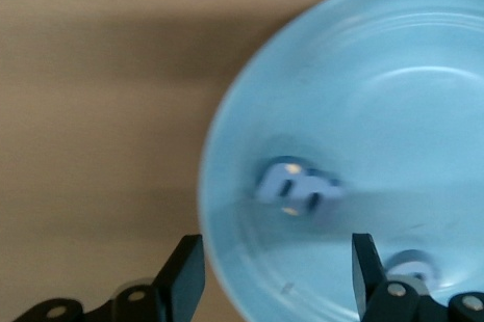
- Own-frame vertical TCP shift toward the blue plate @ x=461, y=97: up
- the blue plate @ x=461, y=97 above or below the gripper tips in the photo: above
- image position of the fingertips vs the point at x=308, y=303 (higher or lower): higher
